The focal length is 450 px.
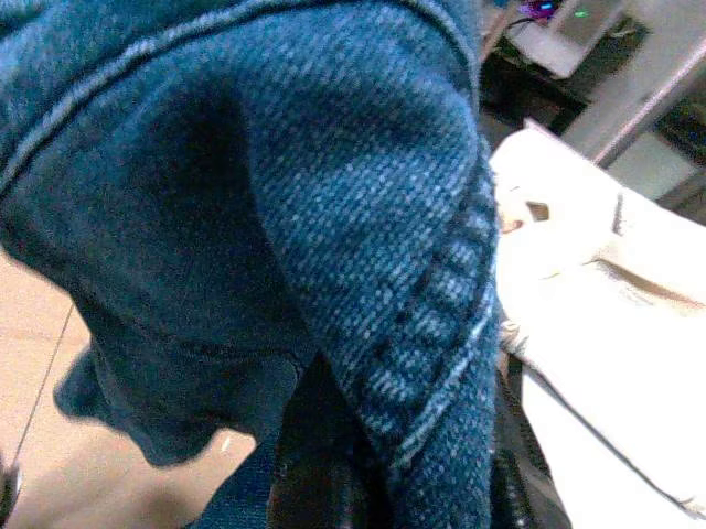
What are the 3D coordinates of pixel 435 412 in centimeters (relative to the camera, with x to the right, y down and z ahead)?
(1.1, 1.9, 5.6)

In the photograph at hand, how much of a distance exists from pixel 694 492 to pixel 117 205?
1.120 feet

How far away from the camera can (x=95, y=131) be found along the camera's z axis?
6.3cm

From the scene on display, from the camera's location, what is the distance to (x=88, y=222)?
0.240ft

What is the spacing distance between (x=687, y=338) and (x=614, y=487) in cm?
13.3

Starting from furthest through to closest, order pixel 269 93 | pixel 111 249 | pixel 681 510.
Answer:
pixel 681 510
pixel 111 249
pixel 269 93

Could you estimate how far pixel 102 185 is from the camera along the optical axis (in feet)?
0.218

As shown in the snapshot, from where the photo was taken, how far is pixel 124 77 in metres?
0.060

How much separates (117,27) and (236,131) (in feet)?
0.072

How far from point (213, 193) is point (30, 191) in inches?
1.28

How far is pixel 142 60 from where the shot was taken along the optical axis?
5.9cm

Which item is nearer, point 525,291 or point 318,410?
point 318,410

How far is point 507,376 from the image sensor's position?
0.289 metres

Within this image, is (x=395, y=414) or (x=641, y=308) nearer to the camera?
(x=395, y=414)

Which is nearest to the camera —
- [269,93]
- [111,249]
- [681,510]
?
[269,93]

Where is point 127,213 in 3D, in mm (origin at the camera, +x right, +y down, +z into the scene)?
(-34, -8, 69)

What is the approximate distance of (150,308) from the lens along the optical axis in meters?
0.095

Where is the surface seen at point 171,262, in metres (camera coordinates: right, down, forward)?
(-0.031, 0.000, 0.077)

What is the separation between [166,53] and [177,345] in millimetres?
80

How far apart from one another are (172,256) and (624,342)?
1.042ft

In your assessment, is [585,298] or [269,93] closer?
[269,93]

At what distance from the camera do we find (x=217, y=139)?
0.061m

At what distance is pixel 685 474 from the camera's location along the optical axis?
0.263 meters
